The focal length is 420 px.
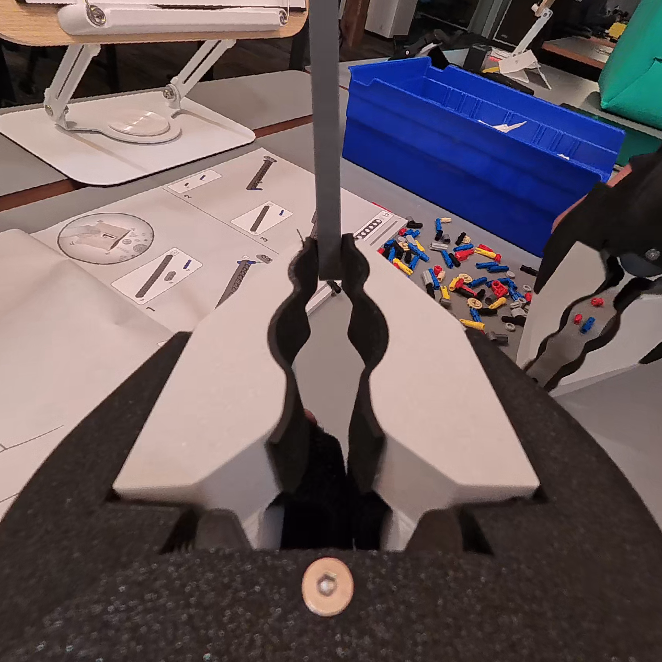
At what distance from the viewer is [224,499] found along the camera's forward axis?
6.7 centimetres

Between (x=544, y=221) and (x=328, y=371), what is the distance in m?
0.287

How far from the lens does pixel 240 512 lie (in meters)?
0.071

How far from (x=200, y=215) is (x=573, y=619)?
0.362 m

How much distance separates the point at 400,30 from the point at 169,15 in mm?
5585

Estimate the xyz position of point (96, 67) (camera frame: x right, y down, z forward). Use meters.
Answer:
(-1.133, -1.286, 1.927)

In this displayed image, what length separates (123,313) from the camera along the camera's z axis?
0.837ft

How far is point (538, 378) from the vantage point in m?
0.310

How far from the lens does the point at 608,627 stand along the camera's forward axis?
0.164ft

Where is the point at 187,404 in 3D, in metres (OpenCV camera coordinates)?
(-0.027, 0.013, 0.080)

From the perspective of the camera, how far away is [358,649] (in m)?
0.048

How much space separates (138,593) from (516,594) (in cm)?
4.4

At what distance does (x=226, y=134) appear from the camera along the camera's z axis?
18.85 inches

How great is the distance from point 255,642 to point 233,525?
0.015 m

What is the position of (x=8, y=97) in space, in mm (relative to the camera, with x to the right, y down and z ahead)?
(-1323, -967, 1650)

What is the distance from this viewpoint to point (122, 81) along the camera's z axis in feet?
7.088

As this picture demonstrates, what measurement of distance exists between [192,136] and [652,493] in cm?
51.1

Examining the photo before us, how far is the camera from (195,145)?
44.4 cm
